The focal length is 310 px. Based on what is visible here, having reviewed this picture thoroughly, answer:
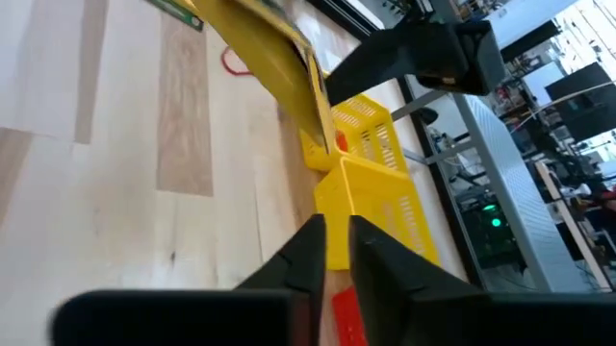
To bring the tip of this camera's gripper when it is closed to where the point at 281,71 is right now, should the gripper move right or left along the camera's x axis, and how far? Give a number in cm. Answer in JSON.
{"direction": "left", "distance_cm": 1.9}

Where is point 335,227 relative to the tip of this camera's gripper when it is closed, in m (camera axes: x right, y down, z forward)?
(0.017, 0.034, 0.199)

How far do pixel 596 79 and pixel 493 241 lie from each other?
183.8 cm

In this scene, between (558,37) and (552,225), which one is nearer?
(552,225)

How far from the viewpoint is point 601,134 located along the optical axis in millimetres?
2788

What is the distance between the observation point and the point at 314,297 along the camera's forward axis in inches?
2.38

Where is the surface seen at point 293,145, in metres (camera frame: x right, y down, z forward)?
(-0.017, -0.033, 0.358)

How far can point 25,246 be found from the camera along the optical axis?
0.164 m

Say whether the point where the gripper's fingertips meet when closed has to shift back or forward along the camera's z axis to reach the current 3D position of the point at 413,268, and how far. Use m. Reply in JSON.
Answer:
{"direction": "back", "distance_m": 0.042}

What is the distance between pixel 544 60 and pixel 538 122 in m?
0.954

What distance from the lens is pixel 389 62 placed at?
149mm

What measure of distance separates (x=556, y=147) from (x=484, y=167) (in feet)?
11.265

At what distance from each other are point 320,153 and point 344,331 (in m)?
0.176

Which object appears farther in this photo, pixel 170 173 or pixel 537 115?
pixel 537 115

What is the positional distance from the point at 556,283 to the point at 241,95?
0.385 meters

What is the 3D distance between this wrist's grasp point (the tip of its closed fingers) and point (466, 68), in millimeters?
105

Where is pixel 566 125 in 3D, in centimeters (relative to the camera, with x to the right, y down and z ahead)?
(247.6, -46.9, 296.1)

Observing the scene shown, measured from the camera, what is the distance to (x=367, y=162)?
0.340 meters

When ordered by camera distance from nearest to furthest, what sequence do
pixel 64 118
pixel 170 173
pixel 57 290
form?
pixel 57 290, pixel 64 118, pixel 170 173

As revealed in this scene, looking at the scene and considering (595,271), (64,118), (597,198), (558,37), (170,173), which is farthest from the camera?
(558,37)

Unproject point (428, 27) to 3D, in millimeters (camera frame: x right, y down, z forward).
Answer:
(57, -69, 146)

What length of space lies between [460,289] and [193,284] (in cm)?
20.0

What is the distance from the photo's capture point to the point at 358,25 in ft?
2.120

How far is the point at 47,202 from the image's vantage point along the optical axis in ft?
0.584

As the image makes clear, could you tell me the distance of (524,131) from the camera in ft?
10.726

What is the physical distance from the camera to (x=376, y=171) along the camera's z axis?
1.172 ft

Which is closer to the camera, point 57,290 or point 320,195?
point 57,290
